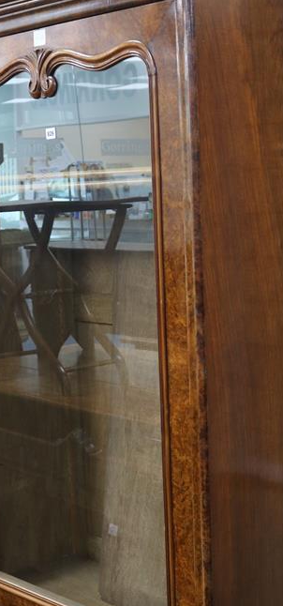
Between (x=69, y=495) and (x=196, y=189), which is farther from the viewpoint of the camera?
(x=69, y=495)

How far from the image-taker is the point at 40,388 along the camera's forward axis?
243cm

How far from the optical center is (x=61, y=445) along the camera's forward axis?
243 cm

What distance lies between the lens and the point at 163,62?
75.3 inches

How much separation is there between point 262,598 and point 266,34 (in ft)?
3.54

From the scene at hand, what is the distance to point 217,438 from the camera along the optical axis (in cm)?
195

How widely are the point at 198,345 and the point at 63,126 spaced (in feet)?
1.95

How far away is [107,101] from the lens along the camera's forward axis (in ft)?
6.81

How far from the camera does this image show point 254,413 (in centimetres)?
202

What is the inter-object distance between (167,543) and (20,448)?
57 cm

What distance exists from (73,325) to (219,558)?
2.11 feet

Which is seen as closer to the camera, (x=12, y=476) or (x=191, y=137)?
(x=191, y=137)

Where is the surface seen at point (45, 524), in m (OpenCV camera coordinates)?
(-0.23, 0.52, 2.46)

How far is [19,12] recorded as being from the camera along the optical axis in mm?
2217

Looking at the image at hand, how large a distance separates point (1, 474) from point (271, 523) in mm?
734

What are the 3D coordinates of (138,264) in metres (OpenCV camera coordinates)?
(-0.01, -0.08, 2.11)

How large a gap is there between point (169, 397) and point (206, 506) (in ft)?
0.71

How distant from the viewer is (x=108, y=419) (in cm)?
230

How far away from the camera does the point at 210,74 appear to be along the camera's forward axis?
189 centimetres

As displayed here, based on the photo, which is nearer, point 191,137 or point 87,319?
point 191,137

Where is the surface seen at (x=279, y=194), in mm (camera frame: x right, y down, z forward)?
(263, -205, 2039)
